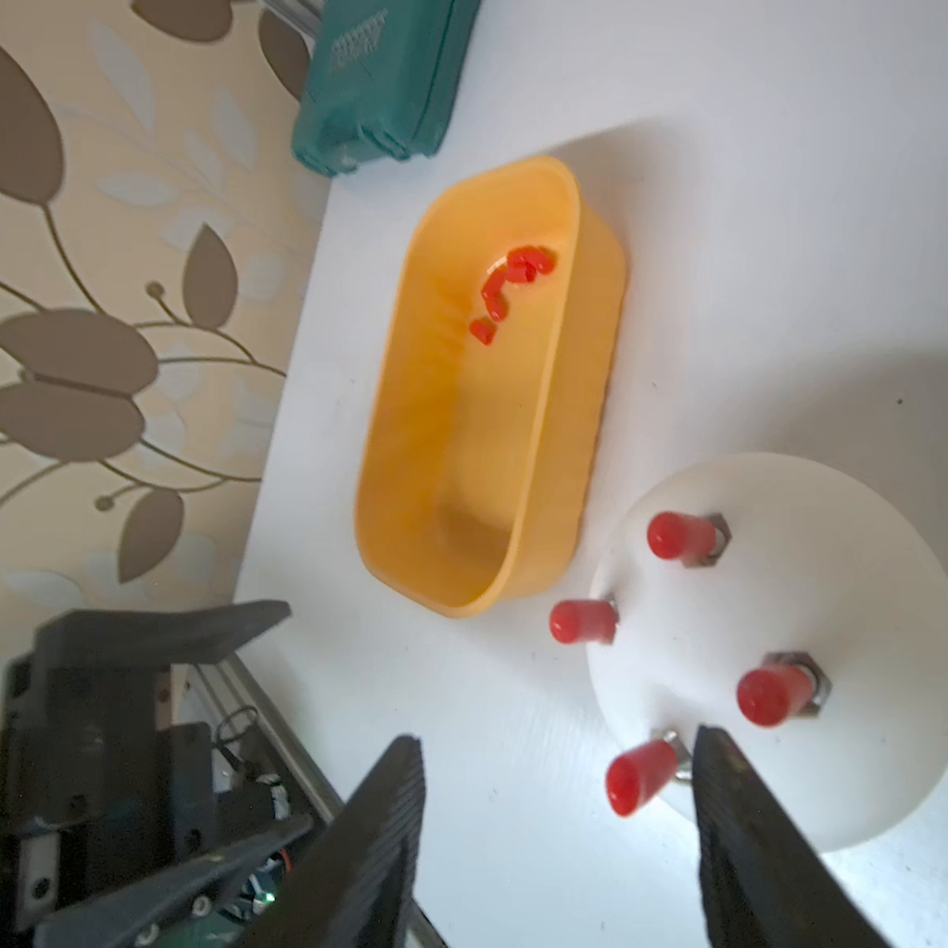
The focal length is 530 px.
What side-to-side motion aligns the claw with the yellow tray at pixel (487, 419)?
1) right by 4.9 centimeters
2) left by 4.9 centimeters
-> 2
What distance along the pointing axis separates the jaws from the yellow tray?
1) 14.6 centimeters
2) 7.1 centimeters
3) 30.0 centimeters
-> 3
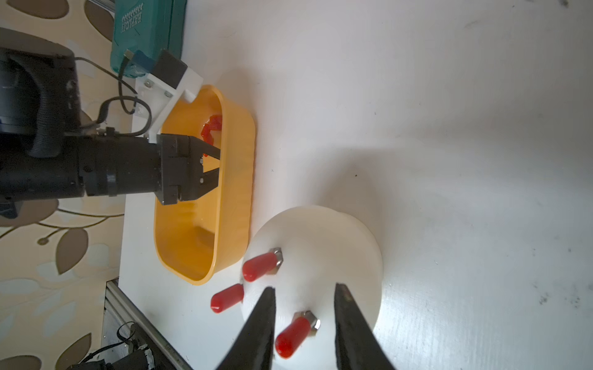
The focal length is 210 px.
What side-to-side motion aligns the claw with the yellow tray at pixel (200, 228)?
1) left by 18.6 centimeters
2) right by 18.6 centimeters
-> 1
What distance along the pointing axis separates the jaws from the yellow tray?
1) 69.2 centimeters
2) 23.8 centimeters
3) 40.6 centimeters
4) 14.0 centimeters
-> 2
